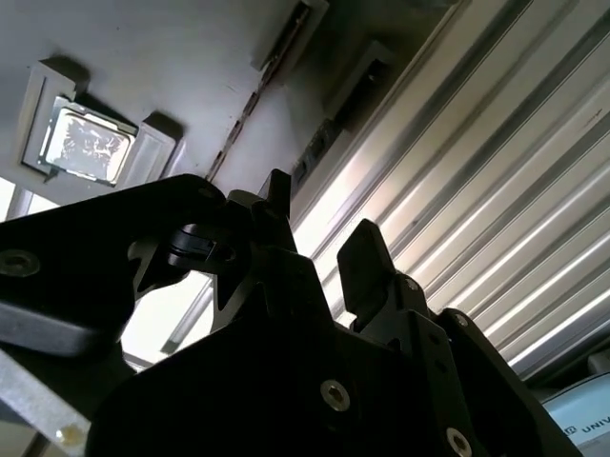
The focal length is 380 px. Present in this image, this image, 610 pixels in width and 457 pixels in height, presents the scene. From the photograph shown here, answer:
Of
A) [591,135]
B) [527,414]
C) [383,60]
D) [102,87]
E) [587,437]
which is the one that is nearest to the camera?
[527,414]

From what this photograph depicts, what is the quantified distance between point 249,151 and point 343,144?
4.7 centimetres

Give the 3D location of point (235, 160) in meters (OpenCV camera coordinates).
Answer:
(-0.034, -0.034, 0.190)

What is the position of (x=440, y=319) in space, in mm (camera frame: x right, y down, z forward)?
(41, 27, 112)

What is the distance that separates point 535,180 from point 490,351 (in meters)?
0.142

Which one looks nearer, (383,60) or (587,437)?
(383,60)

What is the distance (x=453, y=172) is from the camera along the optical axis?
0.202 metres

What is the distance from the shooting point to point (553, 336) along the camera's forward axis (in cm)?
26.5

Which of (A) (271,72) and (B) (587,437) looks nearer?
(A) (271,72)

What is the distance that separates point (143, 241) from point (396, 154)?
0.480 feet

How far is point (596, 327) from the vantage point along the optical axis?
0.262m

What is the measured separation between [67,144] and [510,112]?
0.703 feet

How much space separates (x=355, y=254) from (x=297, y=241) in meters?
0.081

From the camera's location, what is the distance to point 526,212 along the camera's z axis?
0.215 metres

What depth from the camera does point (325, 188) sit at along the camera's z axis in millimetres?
206

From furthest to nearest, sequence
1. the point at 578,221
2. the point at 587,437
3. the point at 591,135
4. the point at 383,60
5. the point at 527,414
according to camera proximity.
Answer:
the point at 587,437 → the point at 578,221 → the point at 591,135 → the point at 383,60 → the point at 527,414

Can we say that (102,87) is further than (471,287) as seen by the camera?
No

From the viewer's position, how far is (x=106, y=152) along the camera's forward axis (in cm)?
18.1

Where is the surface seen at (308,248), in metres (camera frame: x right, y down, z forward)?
(0.003, 0.012, 0.225)

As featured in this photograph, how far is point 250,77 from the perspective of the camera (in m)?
0.171

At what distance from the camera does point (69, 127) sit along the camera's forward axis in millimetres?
170

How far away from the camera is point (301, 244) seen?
224 millimetres

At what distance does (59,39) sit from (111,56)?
22mm
